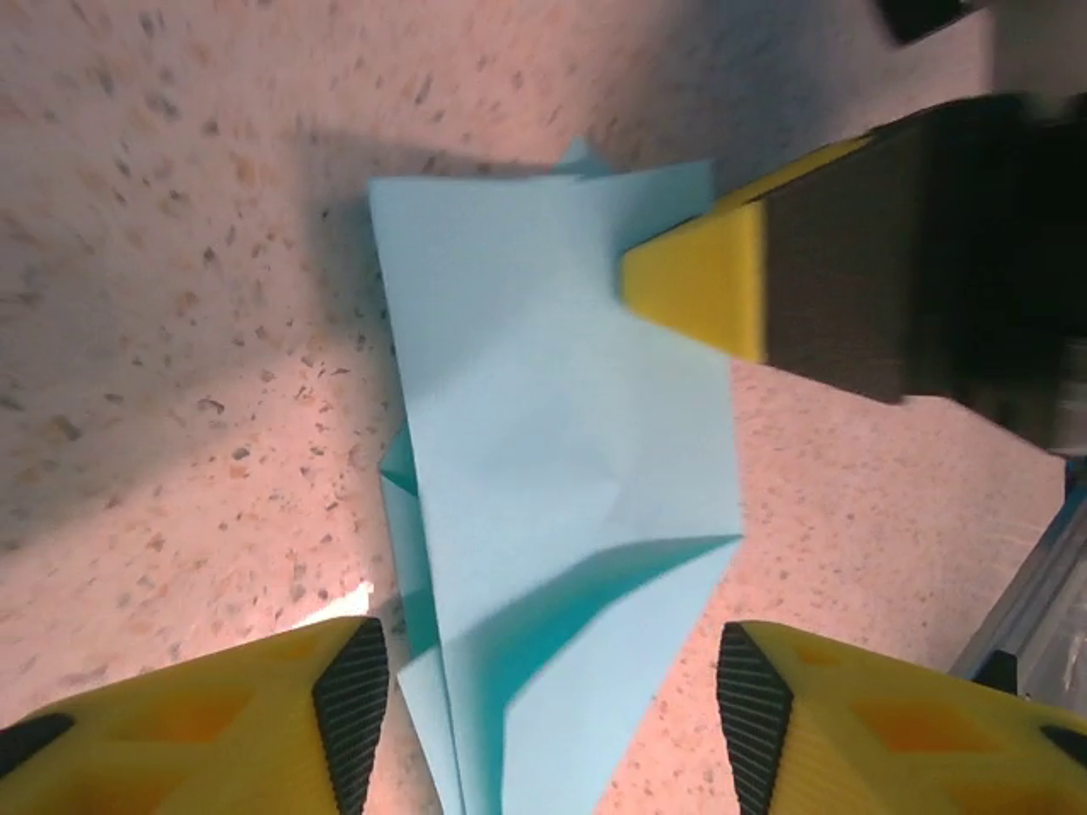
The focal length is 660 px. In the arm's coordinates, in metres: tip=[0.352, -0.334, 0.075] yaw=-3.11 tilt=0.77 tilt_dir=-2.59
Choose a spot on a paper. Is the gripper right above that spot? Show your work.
Paper: pixel (544, 459)
Spot straight below the gripper: (361, 537)
Gap right in the image ≈ 0.042 m
Gap up in the image ≈ 0.014 m
Image right, in the arm's axes = (cos(yaw), sin(yaw)) = (cos(-3.11), sin(-3.11)) = (-1.000, -0.032)
Image up, in the arm's axes = (-sin(yaw), cos(yaw)) = (0.032, -1.000)
Move = gap right × image right + gap up × image up = 0.042 × (-1.000, -0.032) + 0.014 × (0.032, -1.000) = (-0.042, -0.015) m
Target = tip + move = (0.352, -0.334) + (-0.042, -0.015) = (0.310, -0.349) m
Distance to move = √((-0.042)² + (-0.015)²) = 0.045 m
Lined up (within 0.02 m)? 0.045 ≥ 0.02, so no
